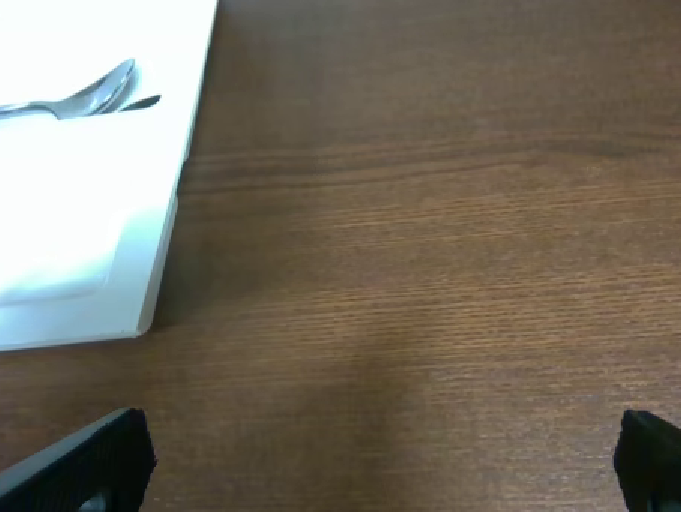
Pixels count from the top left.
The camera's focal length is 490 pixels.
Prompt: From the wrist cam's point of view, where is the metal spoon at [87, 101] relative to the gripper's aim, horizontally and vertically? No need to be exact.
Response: Left 0.18 meters, up 0.03 meters.

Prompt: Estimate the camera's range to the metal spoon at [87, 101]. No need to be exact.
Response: Approximately 0.30 meters.

